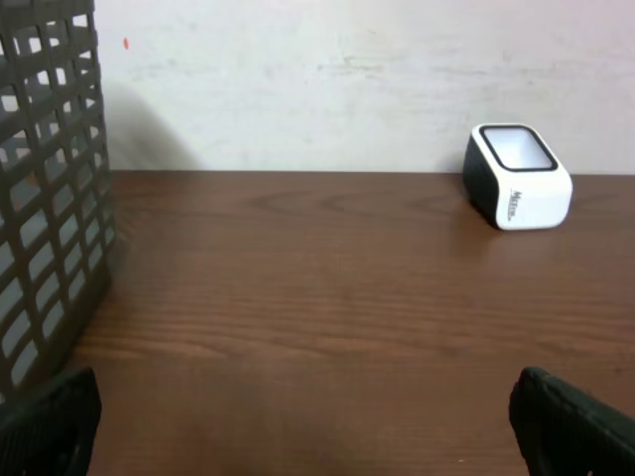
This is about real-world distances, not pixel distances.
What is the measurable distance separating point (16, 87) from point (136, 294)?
20.9cm

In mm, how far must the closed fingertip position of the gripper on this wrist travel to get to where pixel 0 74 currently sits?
209

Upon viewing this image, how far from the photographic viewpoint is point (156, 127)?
0.58 metres

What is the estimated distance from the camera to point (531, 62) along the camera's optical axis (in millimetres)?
559

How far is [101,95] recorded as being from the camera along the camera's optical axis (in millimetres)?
321

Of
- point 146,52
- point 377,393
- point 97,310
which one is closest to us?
point 377,393

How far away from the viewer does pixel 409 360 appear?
1.062 feet

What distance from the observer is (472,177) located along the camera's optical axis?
53.9 cm

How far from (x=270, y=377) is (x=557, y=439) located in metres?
0.25

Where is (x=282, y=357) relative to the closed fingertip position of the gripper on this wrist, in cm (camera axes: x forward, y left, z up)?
(22.6, 2.3, -5.6)

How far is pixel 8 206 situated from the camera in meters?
0.21

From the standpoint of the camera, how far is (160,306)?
36.4 cm

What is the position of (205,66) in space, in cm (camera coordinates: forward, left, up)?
(54.2, 14.3, 21.8)

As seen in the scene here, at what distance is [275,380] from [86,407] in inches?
8.81

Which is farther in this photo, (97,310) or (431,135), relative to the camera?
(431,135)

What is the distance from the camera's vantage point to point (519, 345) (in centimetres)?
34.0

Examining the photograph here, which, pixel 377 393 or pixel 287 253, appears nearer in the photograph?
pixel 377 393

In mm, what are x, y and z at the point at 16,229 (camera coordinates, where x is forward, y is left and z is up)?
(215, 155, 4)

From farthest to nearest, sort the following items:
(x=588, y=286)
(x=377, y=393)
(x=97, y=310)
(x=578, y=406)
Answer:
(x=588, y=286), (x=97, y=310), (x=377, y=393), (x=578, y=406)

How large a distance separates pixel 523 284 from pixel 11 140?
412 mm

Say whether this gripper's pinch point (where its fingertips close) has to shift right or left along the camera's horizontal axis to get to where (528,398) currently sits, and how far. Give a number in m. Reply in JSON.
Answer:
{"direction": "right", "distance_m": 0.047}

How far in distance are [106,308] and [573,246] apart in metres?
0.47

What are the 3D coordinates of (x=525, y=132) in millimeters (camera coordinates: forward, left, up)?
(527, -253, 128)

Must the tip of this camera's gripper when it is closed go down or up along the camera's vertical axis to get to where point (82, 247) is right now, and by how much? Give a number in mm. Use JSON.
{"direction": "up", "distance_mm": 27}

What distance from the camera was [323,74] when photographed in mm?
554

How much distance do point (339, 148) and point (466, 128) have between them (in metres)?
0.18

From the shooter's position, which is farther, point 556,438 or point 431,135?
point 431,135
